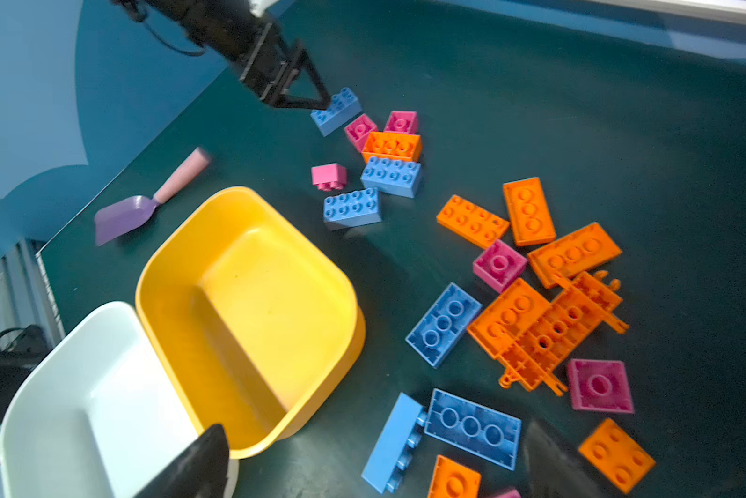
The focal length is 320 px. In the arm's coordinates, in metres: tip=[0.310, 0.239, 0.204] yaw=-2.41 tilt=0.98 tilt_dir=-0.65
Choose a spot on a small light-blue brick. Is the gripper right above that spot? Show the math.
Small light-blue brick: at (400, 438)
Spot straight below the gripper: (429, 437)
Gap right in the image ≈ -0.018 m
Gap up in the image ≈ 0.000 m
Image right, in the arm's axes = (cos(yaw), sin(yaw)) = (cos(-2.41), sin(-2.41)) = (-0.744, -0.668)
Image up, in the arm's axes = (-sin(yaw), cos(yaw)) = (0.668, -0.744)
Move = gap right · image right + gap up · image up = -0.018 · (-0.744, -0.668) + 0.000 · (0.668, -0.744) = (0.013, 0.012) m
Goal = tip + move = (0.310, 0.239) + (0.013, 0.012) = (0.323, 0.251) m
Length of the move = √(0.013² + 0.012²) = 0.018 m
Lined up (within 0.02 m)? 0.018 < 0.02, so yes
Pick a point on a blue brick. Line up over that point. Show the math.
Blue brick: at (437, 332)
Spot straight below the gripper: (429, 437)
Gap right in the image ≈ 0.016 m
Gap up in the image ≈ 0.077 m
Image right, in the arm's axes = (cos(yaw), sin(yaw)) = (cos(-2.41), sin(-2.41)) = (-0.744, -0.668)
Image up, in the arm's axes = (-sin(yaw), cos(yaw)) = (0.668, -0.744)
Move = gap right · image right + gap up · image up = 0.016 · (-0.744, -0.668) + 0.077 · (0.668, -0.744) = (0.040, -0.068) m
Goal = tip + move = (0.310, 0.239) + (0.040, -0.068) = (0.350, 0.171) m
Length of the move = √(0.040² + (-0.068)²) = 0.079 m
Already lined up (within 0.02 m)? 0.079 ≥ 0.02, so no
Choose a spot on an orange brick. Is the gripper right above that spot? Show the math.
Orange brick: at (609, 448)
Spot straight below the gripper: (429, 437)
Gap right in the image ≈ 0.123 m
Gap up in the image ≈ -0.007 m
Image right, in the arm's axes = (cos(yaw), sin(yaw)) = (cos(-2.41), sin(-2.41)) = (-0.744, -0.668)
Image up, in the arm's axes = (-sin(yaw), cos(yaw)) = (0.668, -0.744)
Move = gap right · image right + gap up · image up = 0.123 · (-0.744, -0.668) + (-0.007) · (0.668, -0.744) = (-0.096, -0.077) m
Goal = tip + move = (0.310, 0.239) + (-0.096, -0.077) = (0.214, 0.162) m
Length of the move = √((-0.096)² + (-0.077)²) = 0.123 m
Lined up (within 0.02 m)? 0.123 ≥ 0.02, so no
